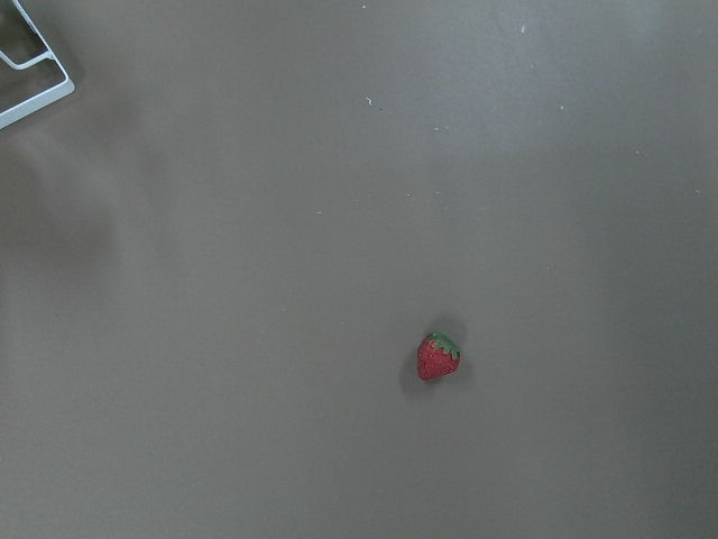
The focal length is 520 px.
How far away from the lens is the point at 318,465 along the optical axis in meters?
0.376

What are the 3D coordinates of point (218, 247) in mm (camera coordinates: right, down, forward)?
(-105, -19, 388)

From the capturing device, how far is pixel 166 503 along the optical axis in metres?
0.353

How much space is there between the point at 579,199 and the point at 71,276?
1.337ft

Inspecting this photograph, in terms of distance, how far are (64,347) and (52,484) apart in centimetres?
9.0

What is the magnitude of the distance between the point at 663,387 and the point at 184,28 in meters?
0.489

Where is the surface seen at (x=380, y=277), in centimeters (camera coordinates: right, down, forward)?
(1.7, 0.4, 40.7)

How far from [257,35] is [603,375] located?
395 mm

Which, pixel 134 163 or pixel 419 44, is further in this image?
pixel 419 44

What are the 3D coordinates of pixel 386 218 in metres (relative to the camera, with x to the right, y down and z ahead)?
(0.021, -0.043, 0.416)

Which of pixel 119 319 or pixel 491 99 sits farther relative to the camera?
pixel 491 99

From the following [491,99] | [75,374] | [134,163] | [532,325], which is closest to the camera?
[75,374]

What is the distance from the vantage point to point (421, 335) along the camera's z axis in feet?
1.331

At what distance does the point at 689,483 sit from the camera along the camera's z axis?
428mm

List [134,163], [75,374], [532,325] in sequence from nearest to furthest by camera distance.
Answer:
[75,374]
[134,163]
[532,325]

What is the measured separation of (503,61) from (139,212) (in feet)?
1.086

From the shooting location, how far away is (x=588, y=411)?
1.383ft

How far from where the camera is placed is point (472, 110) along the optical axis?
0.447 metres

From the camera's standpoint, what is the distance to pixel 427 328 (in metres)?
0.408

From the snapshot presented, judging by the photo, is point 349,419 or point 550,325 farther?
point 550,325

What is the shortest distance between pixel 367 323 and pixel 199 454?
15.1 centimetres

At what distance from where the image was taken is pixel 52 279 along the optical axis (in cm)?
36.3

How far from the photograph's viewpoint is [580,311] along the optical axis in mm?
435
